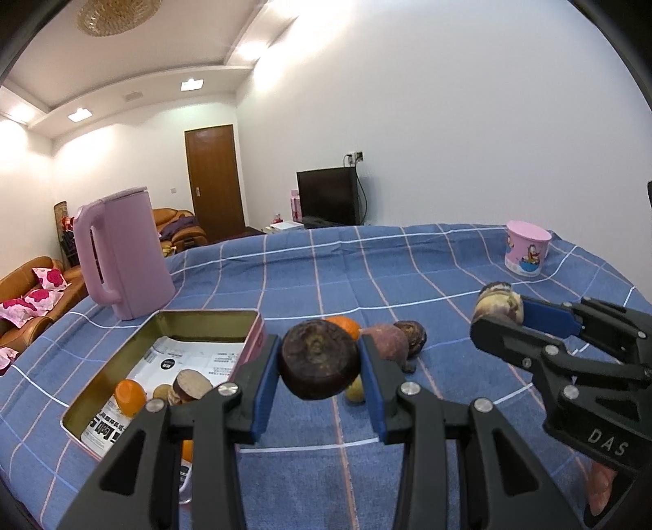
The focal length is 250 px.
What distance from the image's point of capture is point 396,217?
1546 mm

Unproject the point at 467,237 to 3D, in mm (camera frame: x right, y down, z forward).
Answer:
(306, -86, 443)

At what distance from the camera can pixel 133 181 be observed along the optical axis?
118.00 inches

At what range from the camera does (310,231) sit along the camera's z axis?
481 mm

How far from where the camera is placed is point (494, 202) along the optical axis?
3.062ft

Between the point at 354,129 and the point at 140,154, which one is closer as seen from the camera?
the point at 354,129

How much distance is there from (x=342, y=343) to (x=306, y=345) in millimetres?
16

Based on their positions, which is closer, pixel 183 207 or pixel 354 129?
pixel 354 129

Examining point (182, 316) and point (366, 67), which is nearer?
point (182, 316)

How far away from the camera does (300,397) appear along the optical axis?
103 mm

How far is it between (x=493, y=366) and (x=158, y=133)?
4.715 meters

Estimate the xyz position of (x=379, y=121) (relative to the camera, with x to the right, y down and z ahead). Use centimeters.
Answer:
(39.6, -103.2, 137.0)

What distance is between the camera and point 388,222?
5.325ft

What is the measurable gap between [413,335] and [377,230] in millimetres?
282

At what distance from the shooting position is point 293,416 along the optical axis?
18.0 centimetres

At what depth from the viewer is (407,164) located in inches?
52.13

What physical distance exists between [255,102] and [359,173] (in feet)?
7.924

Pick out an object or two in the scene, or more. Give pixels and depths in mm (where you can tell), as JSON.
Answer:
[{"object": "orange fruit", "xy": [129, 398], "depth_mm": 156}, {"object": "pink cartoon cup", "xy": [528, 249], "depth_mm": 333}, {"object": "dark brown round fruit", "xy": [320, 359], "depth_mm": 104}, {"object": "cut brown fruit", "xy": [192, 385], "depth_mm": 167}, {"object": "small dark fruit", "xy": [412, 330]}, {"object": "blue checked tablecloth", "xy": [326, 269], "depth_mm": 432}]
